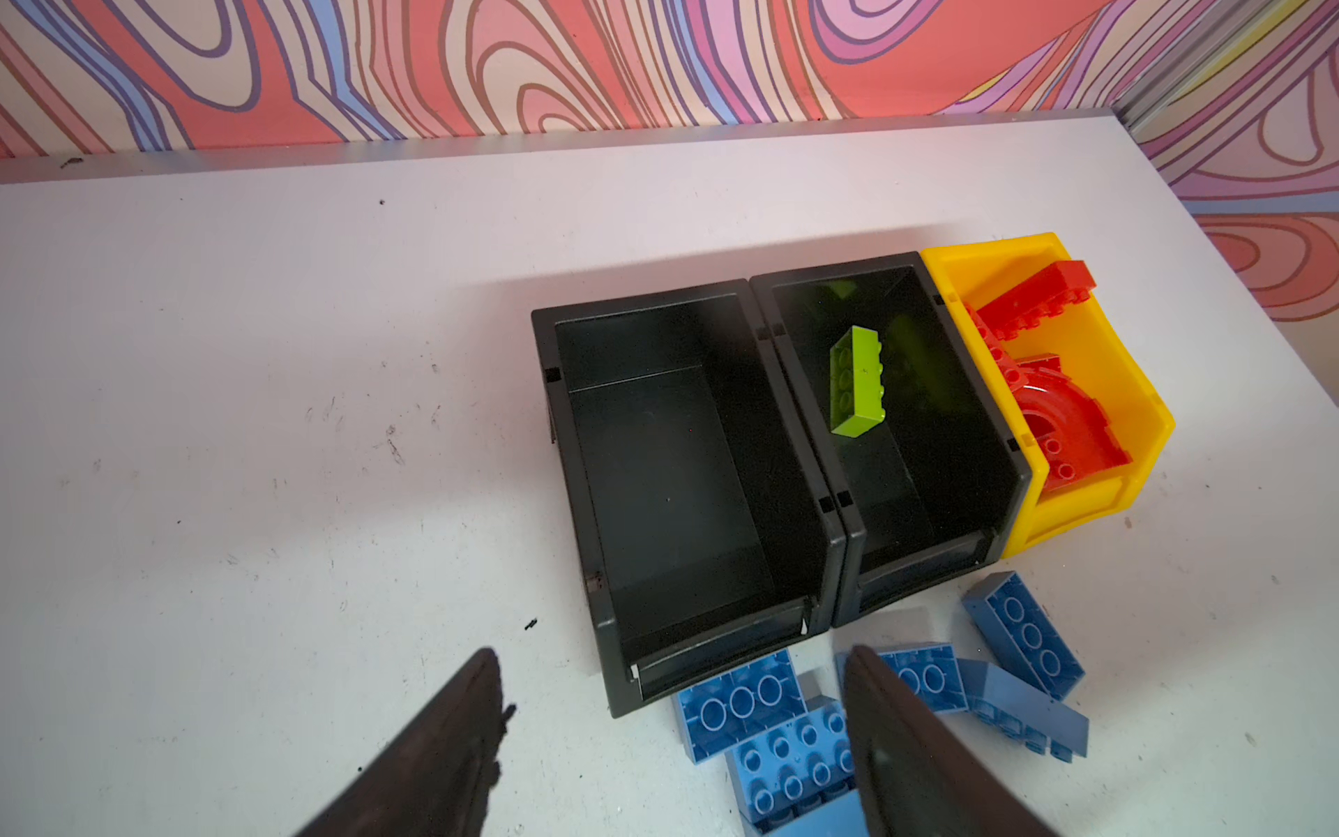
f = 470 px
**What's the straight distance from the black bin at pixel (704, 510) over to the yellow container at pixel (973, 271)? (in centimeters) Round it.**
~24 centimeters

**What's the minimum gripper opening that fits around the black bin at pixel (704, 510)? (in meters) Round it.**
~0.12 meters

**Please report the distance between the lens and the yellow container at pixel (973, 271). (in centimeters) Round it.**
~32 centimeters

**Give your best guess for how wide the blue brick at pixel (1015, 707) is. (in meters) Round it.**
~0.03 meters

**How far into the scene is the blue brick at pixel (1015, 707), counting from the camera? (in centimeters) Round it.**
~26 centimeters

